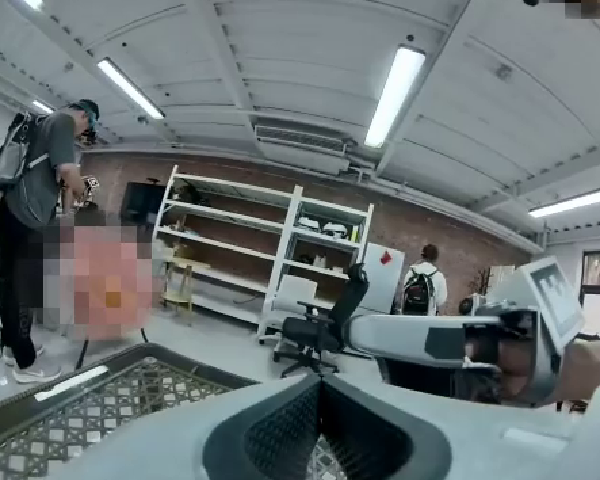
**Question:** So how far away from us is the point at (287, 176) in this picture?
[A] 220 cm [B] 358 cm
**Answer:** [B]

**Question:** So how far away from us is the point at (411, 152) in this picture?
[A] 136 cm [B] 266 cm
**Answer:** [B]

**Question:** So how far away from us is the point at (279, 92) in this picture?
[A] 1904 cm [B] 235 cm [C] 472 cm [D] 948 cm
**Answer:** [B]

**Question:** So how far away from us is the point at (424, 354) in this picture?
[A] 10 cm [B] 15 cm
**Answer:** [A]

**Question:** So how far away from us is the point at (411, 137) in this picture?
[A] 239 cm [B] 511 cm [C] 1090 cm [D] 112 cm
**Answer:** [A]

